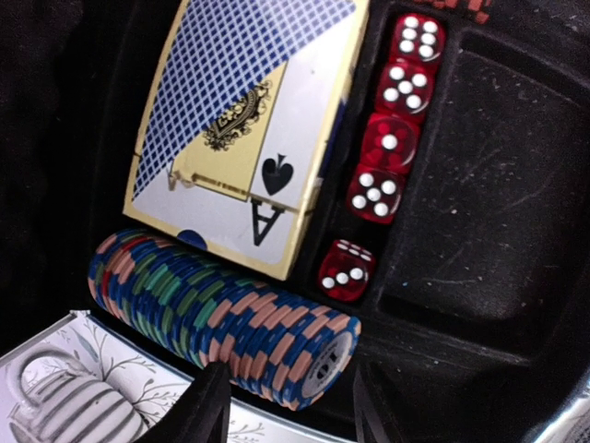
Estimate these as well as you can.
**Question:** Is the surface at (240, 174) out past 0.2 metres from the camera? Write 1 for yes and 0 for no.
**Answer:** 0

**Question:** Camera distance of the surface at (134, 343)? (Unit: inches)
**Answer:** 4.5 inches

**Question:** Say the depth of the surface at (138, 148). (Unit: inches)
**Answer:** 3.9 inches

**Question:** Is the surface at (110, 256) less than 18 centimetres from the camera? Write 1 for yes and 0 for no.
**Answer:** 1

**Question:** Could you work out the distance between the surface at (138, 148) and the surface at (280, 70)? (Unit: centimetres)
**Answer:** 5.5 centimetres

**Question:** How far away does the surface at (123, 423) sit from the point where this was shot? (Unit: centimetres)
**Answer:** 14.3 centimetres

